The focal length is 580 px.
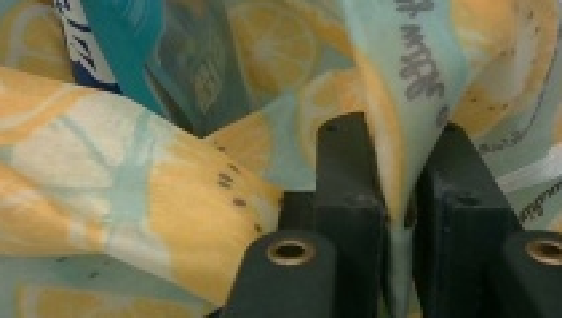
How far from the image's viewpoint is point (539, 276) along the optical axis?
0.063 meters

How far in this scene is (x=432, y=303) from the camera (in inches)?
3.09

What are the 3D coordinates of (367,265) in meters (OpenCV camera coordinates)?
(0.012, 0.014, 0.077)

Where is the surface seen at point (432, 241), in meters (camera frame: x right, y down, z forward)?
(0.020, 0.011, 0.077)

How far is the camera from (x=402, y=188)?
0.082m

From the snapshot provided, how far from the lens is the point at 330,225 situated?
0.077 m

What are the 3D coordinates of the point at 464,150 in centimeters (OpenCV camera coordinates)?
(2.8, -0.1, 8.8)

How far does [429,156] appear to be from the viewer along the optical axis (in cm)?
8.6

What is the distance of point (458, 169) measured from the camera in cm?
8.2

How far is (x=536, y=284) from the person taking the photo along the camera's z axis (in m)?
0.062

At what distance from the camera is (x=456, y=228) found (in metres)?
0.073

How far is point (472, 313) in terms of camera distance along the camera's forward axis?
0.077 metres
